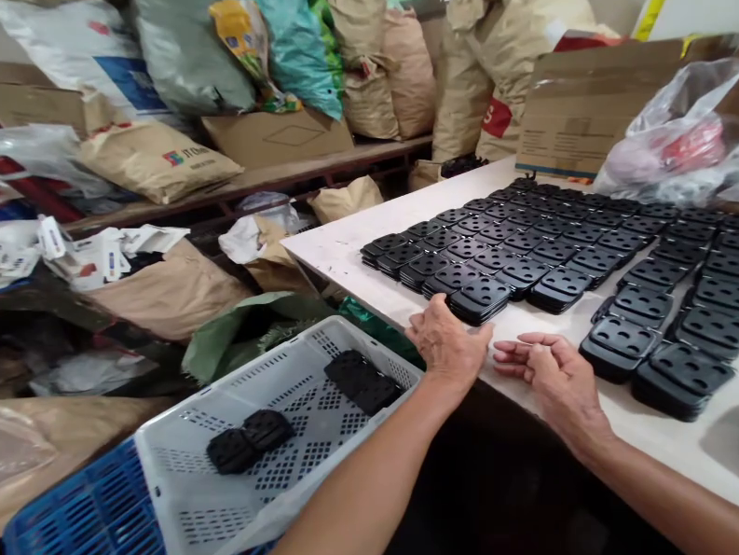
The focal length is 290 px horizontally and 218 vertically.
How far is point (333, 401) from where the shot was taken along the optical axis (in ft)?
2.33

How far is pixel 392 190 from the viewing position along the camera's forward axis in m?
2.04

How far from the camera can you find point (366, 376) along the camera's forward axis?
69.1 cm

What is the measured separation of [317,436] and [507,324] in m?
0.53

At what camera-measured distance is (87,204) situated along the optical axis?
4.574 ft

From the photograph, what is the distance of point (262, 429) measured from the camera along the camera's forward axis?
0.66 meters

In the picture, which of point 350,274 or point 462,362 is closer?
point 462,362

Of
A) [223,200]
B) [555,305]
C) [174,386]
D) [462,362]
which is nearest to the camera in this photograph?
[462,362]

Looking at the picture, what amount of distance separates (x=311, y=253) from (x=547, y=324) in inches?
20.80

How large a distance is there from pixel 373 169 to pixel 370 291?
5.431 ft

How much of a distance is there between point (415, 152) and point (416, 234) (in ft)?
4.27

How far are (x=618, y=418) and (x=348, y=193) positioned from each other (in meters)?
1.43

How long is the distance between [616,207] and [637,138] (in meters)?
0.17

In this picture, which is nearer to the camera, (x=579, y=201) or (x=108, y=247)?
(x=579, y=201)

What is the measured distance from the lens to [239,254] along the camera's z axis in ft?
4.34

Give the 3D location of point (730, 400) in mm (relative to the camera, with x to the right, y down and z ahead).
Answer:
(393, 180, 254)

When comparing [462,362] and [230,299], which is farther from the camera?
[230,299]

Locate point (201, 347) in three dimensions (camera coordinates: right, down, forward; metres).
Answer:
(-0.411, 0.234, 0.837)

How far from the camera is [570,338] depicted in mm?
352

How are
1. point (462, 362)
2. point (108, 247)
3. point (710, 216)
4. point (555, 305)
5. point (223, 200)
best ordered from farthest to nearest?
1. point (223, 200)
2. point (108, 247)
3. point (710, 216)
4. point (555, 305)
5. point (462, 362)

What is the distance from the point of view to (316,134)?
1496mm

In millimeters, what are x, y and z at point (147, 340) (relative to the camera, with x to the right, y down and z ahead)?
(-776, 300, 1229)

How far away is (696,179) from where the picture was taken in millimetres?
483
